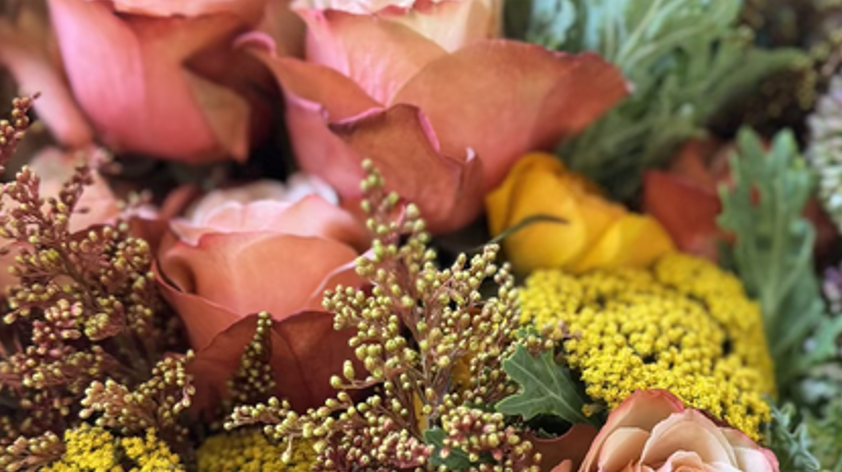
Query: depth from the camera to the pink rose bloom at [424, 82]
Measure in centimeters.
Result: 37.9 cm
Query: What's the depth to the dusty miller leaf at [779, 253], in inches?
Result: 16.7 in
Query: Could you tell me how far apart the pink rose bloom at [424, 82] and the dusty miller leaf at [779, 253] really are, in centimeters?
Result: 10.1 cm
